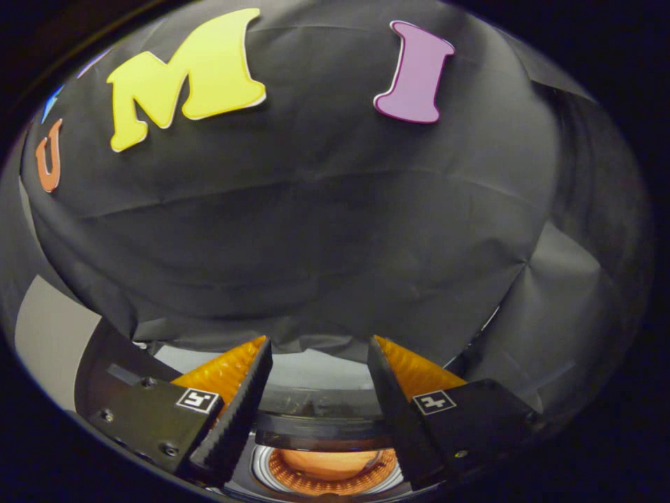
Euclidean distance the spot at 338,234 to the spot at 301,185 (cm) = 15.6
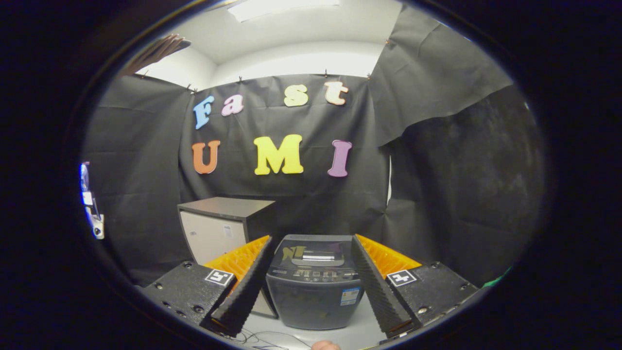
Euclidean distance the spot at 345,98 to the spot at 264,109 (cm) = 64.7
